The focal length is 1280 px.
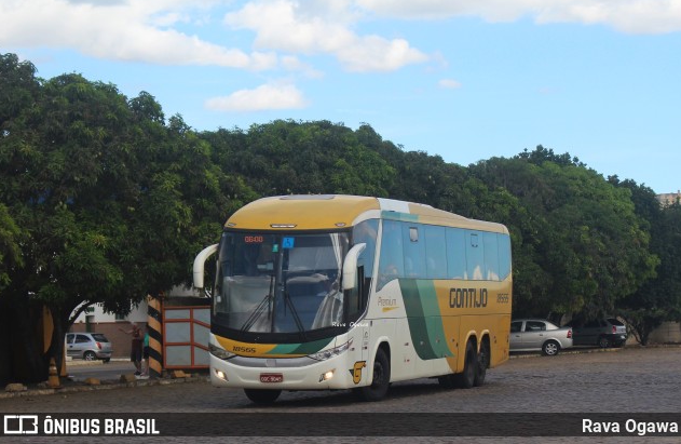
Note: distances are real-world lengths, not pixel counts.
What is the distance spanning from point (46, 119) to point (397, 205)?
9.03 meters

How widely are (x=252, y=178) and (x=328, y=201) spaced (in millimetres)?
22924

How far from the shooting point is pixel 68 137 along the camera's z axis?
1130 inches

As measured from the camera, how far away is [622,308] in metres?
74.2

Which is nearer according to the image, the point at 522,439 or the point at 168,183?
the point at 522,439

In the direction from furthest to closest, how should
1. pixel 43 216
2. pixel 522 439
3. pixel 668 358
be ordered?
1. pixel 668 358
2. pixel 43 216
3. pixel 522 439

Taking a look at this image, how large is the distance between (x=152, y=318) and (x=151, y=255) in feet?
14.8

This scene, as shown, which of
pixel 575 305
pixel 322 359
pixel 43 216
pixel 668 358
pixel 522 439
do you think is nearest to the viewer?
pixel 522 439

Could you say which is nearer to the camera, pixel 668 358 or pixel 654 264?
pixel 668 358

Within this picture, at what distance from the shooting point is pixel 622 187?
76.1m

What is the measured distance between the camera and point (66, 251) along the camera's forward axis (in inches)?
1083

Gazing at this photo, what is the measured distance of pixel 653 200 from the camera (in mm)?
78554

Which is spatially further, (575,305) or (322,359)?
(575,305)

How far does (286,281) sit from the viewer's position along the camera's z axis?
21.6 metres

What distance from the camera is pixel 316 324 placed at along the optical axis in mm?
21453

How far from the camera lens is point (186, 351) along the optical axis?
34596 mm

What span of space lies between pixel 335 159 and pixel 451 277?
21.0 meters

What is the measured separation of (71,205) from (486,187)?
98.6ft

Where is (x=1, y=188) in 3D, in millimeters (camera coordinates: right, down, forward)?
(-7279, -719, 27503)

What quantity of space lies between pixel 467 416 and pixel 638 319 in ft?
186

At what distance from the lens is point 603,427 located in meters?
17.0

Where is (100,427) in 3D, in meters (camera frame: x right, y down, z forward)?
(-3.37, 2.88, 18.00)

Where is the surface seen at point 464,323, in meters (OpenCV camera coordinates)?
(2.71, 2.22, 27.98)
